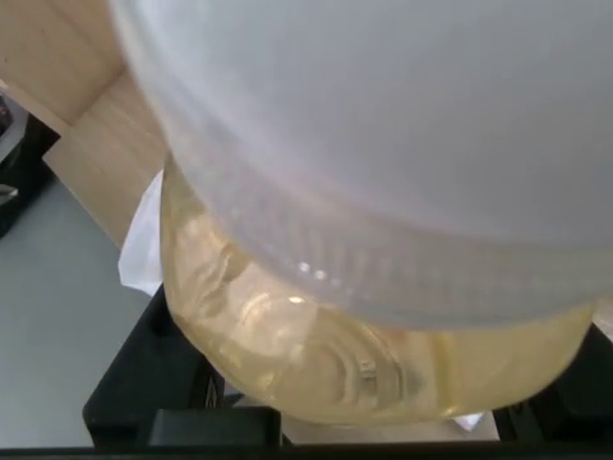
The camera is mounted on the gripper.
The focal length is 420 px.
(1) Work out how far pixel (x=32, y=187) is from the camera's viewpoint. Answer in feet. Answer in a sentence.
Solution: It's about 5.4 ft away.
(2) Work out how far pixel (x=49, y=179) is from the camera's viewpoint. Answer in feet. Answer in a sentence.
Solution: It's about 5.7 ft away.
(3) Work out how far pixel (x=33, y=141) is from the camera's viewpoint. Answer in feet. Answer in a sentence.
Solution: It's about 5.2 ft away.
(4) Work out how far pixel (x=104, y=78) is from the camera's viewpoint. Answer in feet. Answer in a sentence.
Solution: It's about 2.2 ft away.
